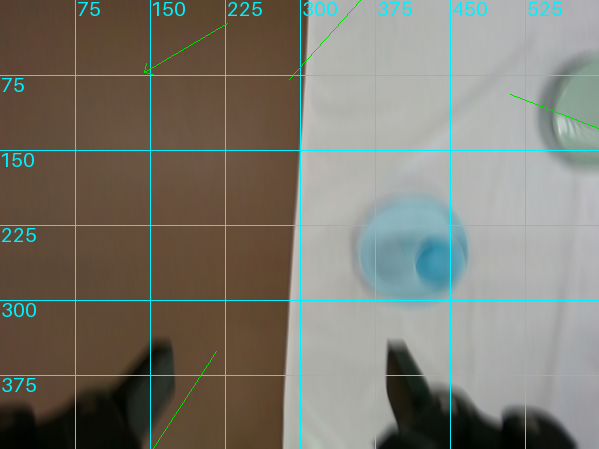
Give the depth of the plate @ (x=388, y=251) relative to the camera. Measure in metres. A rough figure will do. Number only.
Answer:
0.63
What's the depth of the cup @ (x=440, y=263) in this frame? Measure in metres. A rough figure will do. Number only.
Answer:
0.58
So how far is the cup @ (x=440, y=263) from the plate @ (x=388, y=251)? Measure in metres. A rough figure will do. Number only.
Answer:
0.09
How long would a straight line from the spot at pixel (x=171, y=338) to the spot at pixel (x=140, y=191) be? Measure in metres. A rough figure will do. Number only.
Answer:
0.27
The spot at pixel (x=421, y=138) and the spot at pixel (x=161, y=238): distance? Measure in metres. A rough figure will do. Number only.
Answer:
0.48
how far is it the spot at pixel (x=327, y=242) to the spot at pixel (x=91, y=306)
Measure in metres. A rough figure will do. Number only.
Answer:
0.44
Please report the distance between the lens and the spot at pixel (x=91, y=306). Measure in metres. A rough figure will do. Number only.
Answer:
0.65
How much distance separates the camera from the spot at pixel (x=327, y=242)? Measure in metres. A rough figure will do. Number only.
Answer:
0.63
